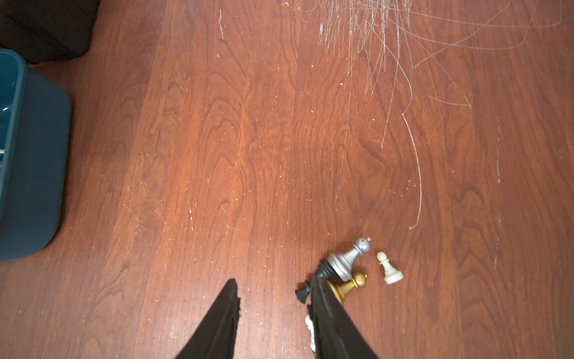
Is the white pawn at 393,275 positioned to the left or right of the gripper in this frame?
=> right
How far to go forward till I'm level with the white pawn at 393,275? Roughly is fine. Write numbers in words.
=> six centimetres
